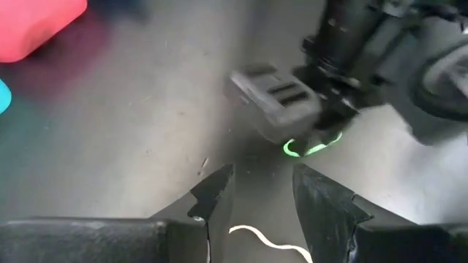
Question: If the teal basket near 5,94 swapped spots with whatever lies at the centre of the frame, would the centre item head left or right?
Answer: left

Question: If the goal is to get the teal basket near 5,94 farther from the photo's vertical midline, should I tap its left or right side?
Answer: right

